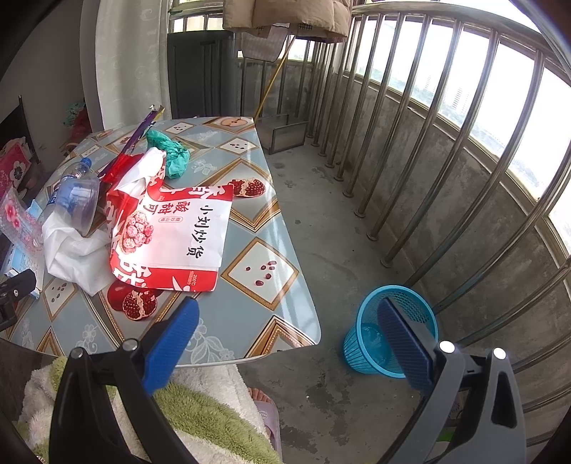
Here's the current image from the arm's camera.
[request] distance from camera to point column 116, row 346?
A) 15.1 cm
B) 3.6 cm
C) 30.7 cm
D) 7.4 cm
[reply] A) 15.1 cm
[request] Estimate how far from the lens point column 430, row 157 is.
A) 68.3 cm
B) 39.6 cm
C) 23.0 cm
[reply] A) 68.3 cm
[request] Tell me if point column 339, row 308 is nearer to the camera than 170 cm.
A) No
B) Yes
[reply] B) Yes
